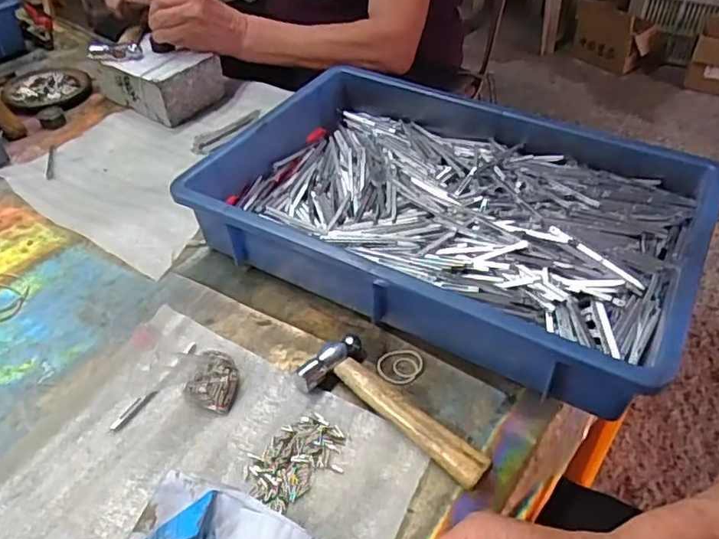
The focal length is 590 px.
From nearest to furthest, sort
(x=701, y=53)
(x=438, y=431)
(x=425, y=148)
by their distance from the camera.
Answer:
1. (x=438, y=431)
2. (x=425, y=148)
3. (x=701, y=53)

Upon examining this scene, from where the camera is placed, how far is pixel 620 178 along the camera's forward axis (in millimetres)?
554

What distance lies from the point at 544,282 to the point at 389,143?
9.95 inches

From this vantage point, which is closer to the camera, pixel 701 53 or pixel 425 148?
pixel 425 148

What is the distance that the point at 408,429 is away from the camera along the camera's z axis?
41.7 centimetres

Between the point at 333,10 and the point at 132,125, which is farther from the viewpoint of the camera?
the point at 333,10

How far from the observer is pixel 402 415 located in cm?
42.2

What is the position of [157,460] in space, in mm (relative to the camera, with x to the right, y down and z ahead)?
(-141, 134, 412)

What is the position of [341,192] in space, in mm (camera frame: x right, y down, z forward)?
(-18, -79, 602)

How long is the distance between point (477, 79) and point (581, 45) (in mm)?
794

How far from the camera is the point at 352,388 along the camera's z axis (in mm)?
449

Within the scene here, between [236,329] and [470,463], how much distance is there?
226 millimetres

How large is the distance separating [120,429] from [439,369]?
245 millimetres

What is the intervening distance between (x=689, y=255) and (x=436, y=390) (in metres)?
0.22

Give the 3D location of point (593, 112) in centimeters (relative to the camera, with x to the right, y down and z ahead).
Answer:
(64.2, -43.1, 159.9)

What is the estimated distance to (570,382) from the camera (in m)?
0.41

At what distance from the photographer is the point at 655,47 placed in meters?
1.66

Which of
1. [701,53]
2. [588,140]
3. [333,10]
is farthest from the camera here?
[701,53]

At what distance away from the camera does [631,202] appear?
1.732 feet

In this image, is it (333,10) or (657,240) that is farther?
(333,10)

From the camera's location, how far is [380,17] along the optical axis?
29.97 inches

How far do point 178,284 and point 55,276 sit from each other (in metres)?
0.12

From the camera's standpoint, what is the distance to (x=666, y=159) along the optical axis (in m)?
0.54
